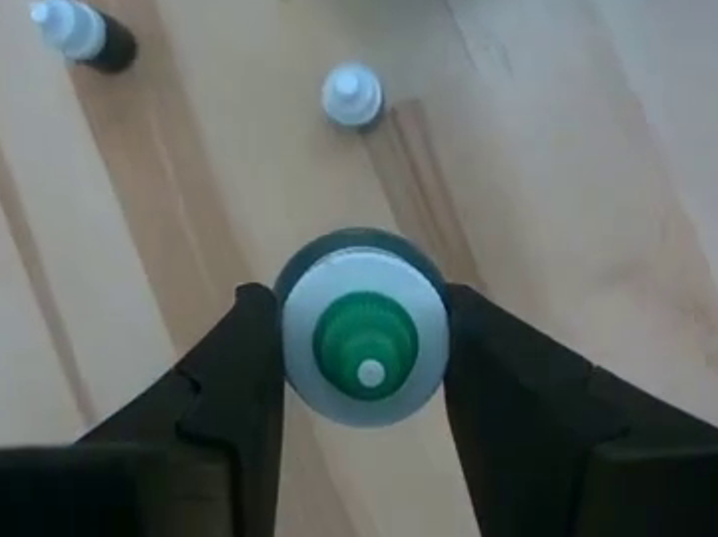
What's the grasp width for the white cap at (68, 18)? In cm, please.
2.3cm
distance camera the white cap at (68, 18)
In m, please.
0.196m
